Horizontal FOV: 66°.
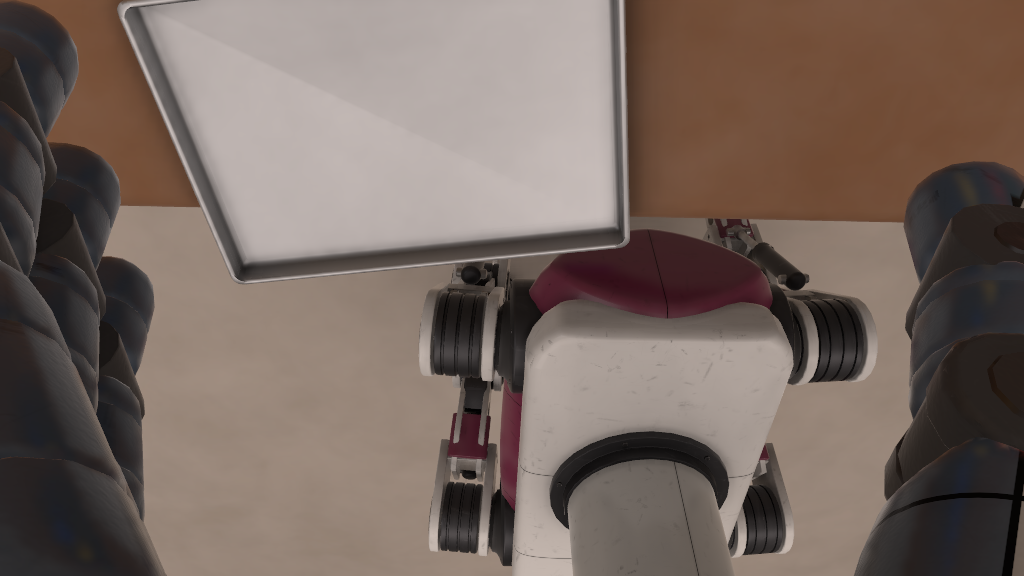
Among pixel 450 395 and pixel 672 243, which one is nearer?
pixel 672 243

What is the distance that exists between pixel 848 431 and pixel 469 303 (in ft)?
3.849

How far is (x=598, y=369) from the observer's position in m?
0.762

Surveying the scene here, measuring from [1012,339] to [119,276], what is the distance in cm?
13.6

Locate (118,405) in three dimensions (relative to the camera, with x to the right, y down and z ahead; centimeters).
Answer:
(-5.9, 1.8, 11.9)

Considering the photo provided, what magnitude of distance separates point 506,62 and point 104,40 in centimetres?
15.3

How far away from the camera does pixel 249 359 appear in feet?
4.987

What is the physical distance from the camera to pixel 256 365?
1.530 m

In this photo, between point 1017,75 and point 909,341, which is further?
point 909,341

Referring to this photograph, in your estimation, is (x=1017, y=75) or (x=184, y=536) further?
(x=184, y=536)

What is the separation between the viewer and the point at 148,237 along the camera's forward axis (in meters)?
1.335

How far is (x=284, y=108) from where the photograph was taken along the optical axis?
317 millimetres

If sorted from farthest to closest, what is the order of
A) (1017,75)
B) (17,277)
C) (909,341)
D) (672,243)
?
1. (909,341)
2. (672,243)
3. (1017,75)
4. (17,277)

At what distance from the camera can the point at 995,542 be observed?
7.2 cm

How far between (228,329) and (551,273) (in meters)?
0.881

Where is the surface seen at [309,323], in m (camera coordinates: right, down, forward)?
(-0.374, 0.065, 1.464)

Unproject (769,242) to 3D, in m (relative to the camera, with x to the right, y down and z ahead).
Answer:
(0.442, -0.078, 1.362)

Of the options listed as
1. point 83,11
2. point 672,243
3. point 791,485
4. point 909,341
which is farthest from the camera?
point 791,485

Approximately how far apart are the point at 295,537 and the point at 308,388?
0.525 m

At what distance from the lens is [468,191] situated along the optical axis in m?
0.344

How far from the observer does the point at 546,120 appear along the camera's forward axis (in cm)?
32.3

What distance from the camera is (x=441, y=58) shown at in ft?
1.001

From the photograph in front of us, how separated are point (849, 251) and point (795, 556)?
96.0 cm
